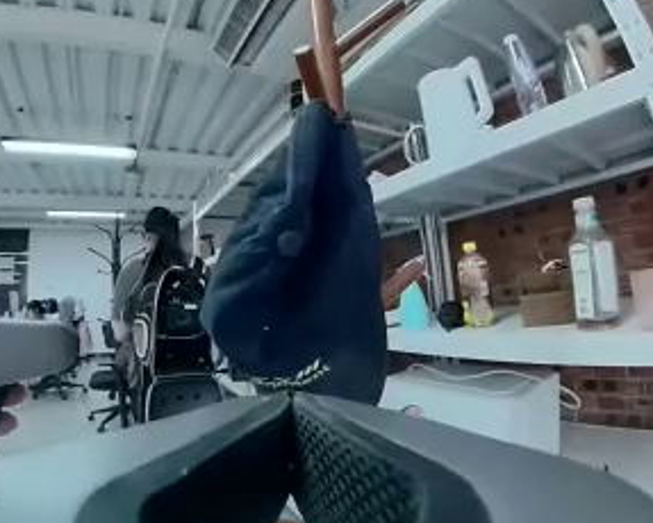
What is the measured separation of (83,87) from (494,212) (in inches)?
120.75

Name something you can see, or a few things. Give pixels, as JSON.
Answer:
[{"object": "cap", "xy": [303, 258]}]

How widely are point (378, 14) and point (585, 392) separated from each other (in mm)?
1355

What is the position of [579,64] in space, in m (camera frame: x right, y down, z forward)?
(0.563, -0.414, 0.595)

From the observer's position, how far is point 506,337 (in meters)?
0.66

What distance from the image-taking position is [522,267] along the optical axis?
125.0cm

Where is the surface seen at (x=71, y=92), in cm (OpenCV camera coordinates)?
(-212.4, -140.2, 221.1)

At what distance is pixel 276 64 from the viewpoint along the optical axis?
194.0 centimetres

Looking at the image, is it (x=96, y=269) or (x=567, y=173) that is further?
(x=96, y=269)

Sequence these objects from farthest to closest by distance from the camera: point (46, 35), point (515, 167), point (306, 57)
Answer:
point (46, 35) > point (515, 167) > point (306, 57)

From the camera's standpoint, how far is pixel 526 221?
1217 millimetres

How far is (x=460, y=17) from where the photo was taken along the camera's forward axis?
0.78 metres

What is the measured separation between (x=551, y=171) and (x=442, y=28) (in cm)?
52.2

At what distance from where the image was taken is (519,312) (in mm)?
975

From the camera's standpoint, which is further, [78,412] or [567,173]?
[78,412]

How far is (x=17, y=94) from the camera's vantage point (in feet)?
6.64

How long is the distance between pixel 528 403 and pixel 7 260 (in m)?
6.23

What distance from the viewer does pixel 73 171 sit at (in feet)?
12.01
